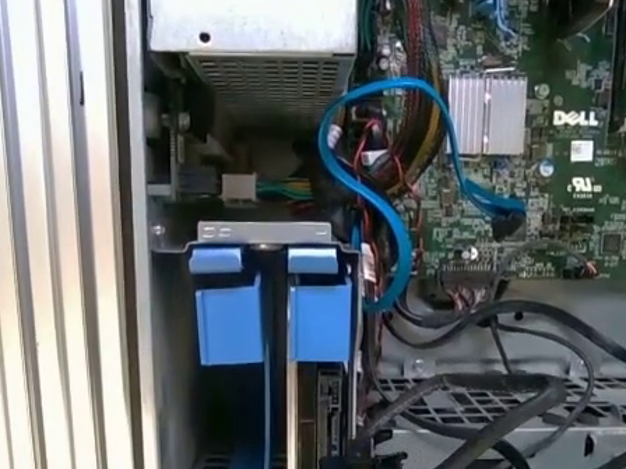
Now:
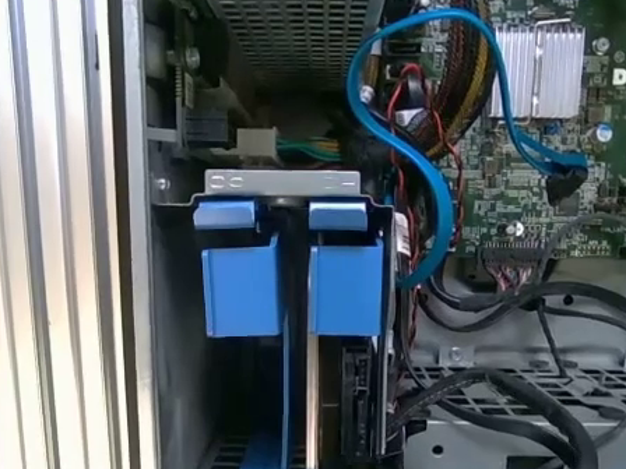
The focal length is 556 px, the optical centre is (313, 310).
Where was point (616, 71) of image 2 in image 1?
[556, 113]
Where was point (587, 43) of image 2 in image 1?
[530, 89]
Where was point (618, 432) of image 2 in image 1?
[558, 435]
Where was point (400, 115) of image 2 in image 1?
[365, 155]
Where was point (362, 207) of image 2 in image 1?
[333, 253]
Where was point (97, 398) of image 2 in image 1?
[84, 413]
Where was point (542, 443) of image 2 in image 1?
[494, 448]
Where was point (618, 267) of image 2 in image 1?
[562, 286]
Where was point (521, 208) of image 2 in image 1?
[475, 235]
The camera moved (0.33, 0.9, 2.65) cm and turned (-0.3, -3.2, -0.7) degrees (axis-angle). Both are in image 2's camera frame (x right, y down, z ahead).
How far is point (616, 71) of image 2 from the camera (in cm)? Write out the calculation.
In image 1: (556, 113)
Lens distortion: small
With the camera's turn undone = (556, 113) rotated by (0.3, 3.2, 0.7) degrees = (597, 108)
Parallax in y = 108 - 71 = 37 px
Pixels from centre = 108 - 310 = -202 px
Depth = (focal length · move down - pixels from centre · move ahead) / parallax = (556 · 0.9 - (-202) · 2.65) / 37 = (500.4 - (-535.3)) / 37 = 1035.7 / 37 = 28.0 cm
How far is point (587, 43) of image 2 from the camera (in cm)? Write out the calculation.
In image 1: (530, 89)
Lens distortion: small
With the camera's turn undone = (530, 89) rotated by (0.3, 3.2, 0.7) degrees = (570, 83)
Parallax in y = 83 - 43 = 40 px
Pixels from centre = 83 - 310 = -227 px
Depth = (focal length · move down - pixels from centre · move ahead) / parallax = (556 · 0.9 - (-227) · 2.65) / 40 = (500.4 - (-601.55)) / 40 = 1101.95 / 40 = 27.5 cm
